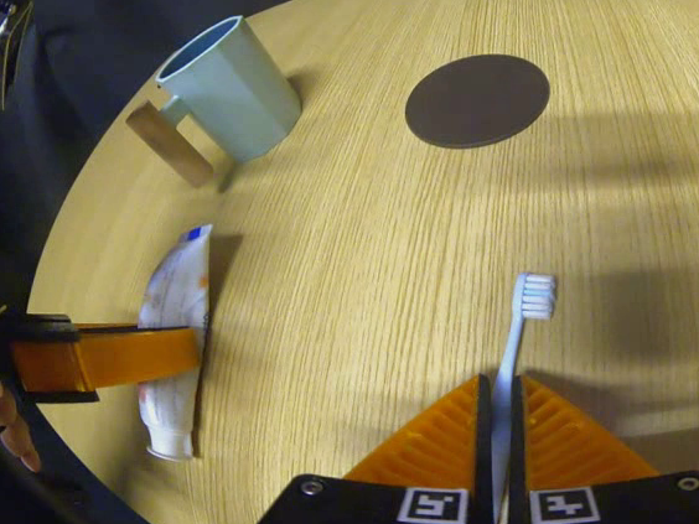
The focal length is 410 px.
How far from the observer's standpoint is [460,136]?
0.19 m

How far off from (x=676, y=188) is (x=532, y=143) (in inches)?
2.95

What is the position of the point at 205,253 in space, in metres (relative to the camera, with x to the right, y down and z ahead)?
(-0.085, -0.003, 0.220)

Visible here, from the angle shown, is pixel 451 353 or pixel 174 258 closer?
pixel 451 353

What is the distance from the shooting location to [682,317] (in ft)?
0.35

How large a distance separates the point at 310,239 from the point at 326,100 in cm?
12.5

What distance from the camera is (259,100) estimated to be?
0.23m

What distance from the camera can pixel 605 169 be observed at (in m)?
0.14

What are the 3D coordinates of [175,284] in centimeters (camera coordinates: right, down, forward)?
(-10.6, 1.8, 22.0)

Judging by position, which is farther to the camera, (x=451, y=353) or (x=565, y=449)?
(x=451, y=353)

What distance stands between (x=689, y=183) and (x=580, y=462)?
0.459ft

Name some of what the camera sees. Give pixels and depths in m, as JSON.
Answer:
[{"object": "toothbrush", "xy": [523, 297], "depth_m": 0.138}]

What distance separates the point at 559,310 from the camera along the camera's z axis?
0.13 metres

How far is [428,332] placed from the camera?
0.16 metres

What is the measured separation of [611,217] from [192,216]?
0.27 meters

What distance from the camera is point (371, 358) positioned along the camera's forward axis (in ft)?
0.54

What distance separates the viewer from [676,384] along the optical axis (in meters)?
0.10

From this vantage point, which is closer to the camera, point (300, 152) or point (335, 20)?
point (300, 152)
